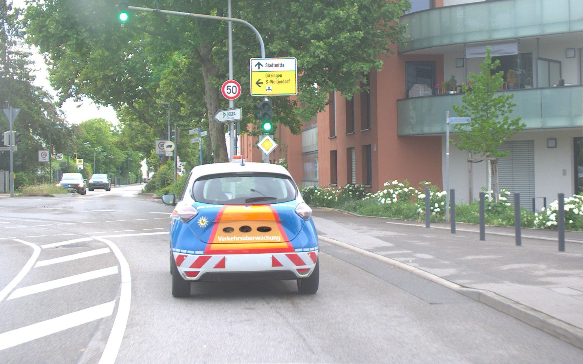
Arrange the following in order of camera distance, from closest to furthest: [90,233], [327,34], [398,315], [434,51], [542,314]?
[542,314] → [398,315] → [90,233] → [327,34] → [434,51]

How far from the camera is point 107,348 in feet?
29.2

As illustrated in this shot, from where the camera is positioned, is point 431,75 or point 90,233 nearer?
point 90,233

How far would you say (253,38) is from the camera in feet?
109

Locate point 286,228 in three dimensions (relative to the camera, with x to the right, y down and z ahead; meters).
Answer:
(-0.03, 0.54, 11.24)

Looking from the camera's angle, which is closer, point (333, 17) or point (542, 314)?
point (542, 314)

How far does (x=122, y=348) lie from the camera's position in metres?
8.92

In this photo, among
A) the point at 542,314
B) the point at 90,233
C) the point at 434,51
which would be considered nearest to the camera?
the point at 542,314

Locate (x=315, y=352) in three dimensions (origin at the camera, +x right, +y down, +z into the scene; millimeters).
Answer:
(216, 1418, 8493)

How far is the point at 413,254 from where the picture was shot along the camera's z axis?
16.6 m

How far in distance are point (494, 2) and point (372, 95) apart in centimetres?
737

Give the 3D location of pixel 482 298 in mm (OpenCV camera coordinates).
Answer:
(2123, 1308, 11436)

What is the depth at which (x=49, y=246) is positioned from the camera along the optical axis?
68.9ft

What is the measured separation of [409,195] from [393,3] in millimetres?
6889

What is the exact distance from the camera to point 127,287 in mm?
13307

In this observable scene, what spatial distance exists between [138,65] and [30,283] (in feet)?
154

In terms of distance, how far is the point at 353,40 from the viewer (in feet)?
100

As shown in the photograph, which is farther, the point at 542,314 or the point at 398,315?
the point at 398,315

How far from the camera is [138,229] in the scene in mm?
25066

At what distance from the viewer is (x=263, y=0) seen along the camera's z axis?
32.4 meters

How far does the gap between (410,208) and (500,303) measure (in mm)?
16269

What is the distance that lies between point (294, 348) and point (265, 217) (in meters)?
2.73

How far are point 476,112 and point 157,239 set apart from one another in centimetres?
1016
